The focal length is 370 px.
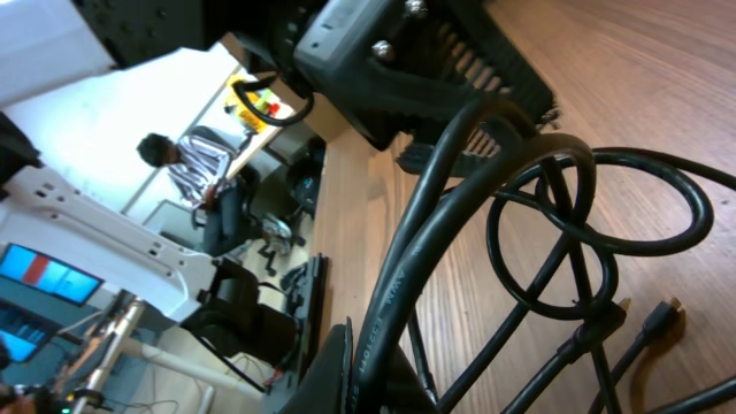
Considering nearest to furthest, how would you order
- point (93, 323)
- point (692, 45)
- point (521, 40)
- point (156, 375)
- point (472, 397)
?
point (472, 397) < point (692, 45) < point (521, 40) < point (93, 323) < point (156, 375)

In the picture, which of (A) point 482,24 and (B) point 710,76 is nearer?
(A) point 482,24

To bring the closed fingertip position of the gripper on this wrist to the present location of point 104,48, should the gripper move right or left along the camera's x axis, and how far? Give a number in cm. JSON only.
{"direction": "left", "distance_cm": 15.4}

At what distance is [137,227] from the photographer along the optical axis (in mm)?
371

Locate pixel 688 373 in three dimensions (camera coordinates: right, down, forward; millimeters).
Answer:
(188, 97, 214)

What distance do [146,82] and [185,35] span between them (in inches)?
100.13

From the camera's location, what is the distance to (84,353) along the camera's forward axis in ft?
5.413

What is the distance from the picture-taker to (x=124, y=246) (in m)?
0.354

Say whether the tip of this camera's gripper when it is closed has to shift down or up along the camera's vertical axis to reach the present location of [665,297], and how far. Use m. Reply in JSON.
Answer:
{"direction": "down", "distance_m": 0.025}

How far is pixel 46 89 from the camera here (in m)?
0.238

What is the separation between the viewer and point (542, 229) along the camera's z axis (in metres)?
0.338

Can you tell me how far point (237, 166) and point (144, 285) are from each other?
6.617 ft

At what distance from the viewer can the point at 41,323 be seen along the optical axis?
1825 millimetres

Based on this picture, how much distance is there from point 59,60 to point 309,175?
213.7 centimetres

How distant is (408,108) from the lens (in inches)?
5.59

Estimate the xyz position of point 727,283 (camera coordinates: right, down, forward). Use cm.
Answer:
(22.0, 4.7, 22.4)

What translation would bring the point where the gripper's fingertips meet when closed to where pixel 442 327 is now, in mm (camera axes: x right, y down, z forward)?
(75, 82, 263)

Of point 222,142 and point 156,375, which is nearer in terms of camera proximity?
point 222,142

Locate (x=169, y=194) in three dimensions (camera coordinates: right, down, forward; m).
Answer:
(-1.480, -0.084, 2.824)

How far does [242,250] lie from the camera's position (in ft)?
10.067

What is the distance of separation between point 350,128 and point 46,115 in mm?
2584

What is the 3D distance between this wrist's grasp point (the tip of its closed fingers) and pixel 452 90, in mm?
93

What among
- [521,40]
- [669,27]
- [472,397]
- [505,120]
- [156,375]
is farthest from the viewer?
[156,375]

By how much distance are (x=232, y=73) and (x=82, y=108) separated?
1.048 meters

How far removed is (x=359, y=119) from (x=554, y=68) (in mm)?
384

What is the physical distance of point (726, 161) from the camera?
262 mm

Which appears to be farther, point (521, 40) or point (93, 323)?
point (93, 323)
